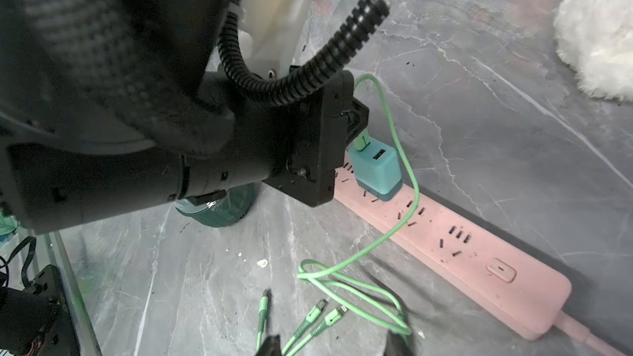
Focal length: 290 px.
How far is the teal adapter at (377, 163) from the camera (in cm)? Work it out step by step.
Physical span ≈ 4.0 cm
Edges: (363, 187), (389, 145)
Span in pixels = √((389 − 363)² + (187 − 145)²) = 49 px
Depth = focal length × physical span ÷ span in pixels = 290 × 4.0 ÷ 49 = 23.7 cm
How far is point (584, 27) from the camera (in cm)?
24.8
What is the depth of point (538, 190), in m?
0.25
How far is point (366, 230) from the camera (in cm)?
29.7
